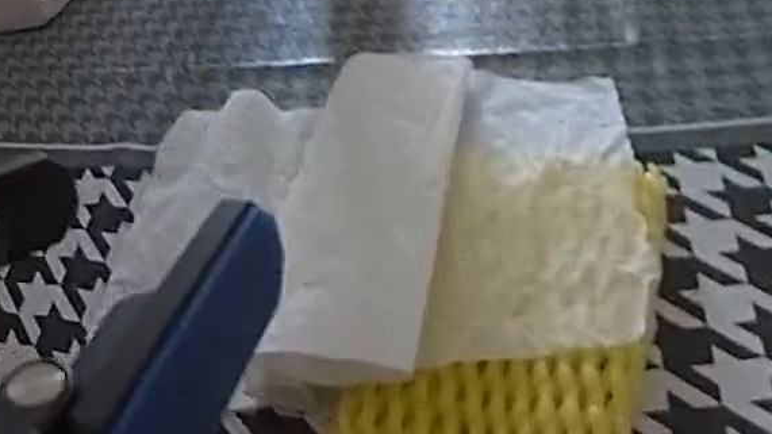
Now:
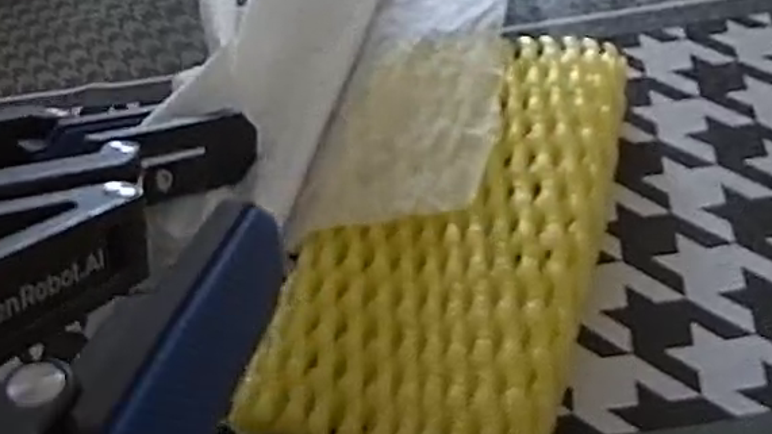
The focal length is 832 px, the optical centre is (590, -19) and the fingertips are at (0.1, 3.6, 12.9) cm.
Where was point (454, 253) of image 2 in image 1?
[516, 356]
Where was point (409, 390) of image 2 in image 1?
out of view
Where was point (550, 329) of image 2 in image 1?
[609, 431]
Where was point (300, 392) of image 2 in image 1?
out of view
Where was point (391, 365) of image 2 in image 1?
out of view
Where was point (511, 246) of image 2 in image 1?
[570, 353]
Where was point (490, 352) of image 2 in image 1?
out of view
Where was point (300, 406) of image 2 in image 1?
out of view
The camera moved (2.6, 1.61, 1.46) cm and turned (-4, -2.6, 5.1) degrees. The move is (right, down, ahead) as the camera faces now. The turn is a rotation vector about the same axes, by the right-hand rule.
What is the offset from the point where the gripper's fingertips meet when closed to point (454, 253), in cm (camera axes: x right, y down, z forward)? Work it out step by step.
Match in image 1: (516, 356)
Lens distortion: large, but it mostly cancels out here
Without the rotation = (516, 356) rotated by (4, 2.6, -5.1) degrees = (585, 291)
Shift in x = 585 − 454 = 131 px
Pixels from centre = 585 − 590 = -5 px
Depth = (focal length × move right − pixels from centre × move ahead) ÷ shift = (832 × 2.6 − (-5) × 1.46) ÷ 131 = (2163.2 − (-7.3)) ÷ 131 = 2170.5 ÷ 131 = 16.6 cm
Right of the camera ≈ -2.8 cm
Down from the camera ≈ 5.7 cm
From the fingertips = (right, down, depth) − fingertips = (-2.8, 5.7, 16.6) − (0.1, 3.6, 12.9) = (-2.9, 2.1, 3.7) cm
Between the fingers? no
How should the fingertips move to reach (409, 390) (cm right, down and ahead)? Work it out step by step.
Match in image 1: out of view, so can't triangulate
Estimated depth ≈ 13.5 cm
Right of the camera ≈ -3.3 cm
Down from the camera ≈ 7.4 cm
From the fingertips = (right, down, depth) − fingertips = (-3.3, 7.4, 13.5) − (0.1, 3.6, 12.9) = (-3.4, 3.8, 0.6) cm
Between the fingers? no
